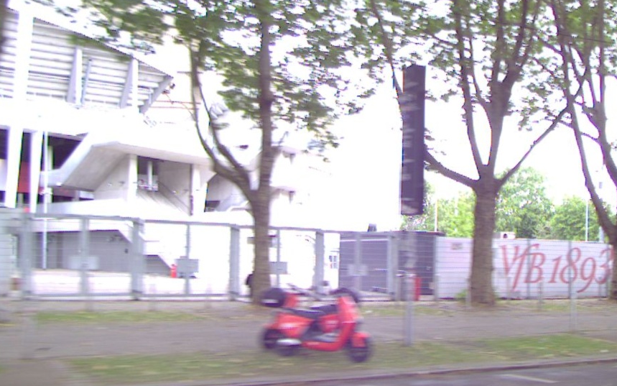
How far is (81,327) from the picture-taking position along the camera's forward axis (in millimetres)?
13892

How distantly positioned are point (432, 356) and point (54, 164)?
58.3m

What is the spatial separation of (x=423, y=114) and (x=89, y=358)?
6.97m

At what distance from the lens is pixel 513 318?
17172mm

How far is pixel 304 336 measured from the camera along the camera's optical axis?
11.1m

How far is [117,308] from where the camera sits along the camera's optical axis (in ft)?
56.3

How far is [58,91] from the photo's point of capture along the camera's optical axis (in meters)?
78.2

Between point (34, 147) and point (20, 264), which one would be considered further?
point (34, 147)

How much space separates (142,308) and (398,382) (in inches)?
391

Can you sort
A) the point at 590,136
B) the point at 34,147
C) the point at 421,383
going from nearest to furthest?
the point at 421,383 < the point at 590,136 < the point at 34,147

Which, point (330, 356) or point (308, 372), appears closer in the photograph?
point (308, 372)

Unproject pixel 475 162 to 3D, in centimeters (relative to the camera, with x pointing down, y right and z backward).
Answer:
(-94, 526, -2207)

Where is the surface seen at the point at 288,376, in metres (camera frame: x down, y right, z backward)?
(2.81, -0.31, -11.16)

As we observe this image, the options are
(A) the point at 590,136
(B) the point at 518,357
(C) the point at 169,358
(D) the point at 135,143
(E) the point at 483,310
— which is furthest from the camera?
(D) the point at 135,143

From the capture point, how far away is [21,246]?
71.1 ft

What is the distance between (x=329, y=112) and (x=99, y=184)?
4521 cm

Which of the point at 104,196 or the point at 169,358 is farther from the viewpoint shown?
the point at 104,196

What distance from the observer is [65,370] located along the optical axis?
9.47m

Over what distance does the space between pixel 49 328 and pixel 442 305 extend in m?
10.6

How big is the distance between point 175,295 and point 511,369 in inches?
557

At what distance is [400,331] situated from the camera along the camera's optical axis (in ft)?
46.5

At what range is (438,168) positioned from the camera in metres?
23.3

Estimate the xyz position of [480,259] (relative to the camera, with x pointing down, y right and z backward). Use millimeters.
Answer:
(1994, 5387, -21697)
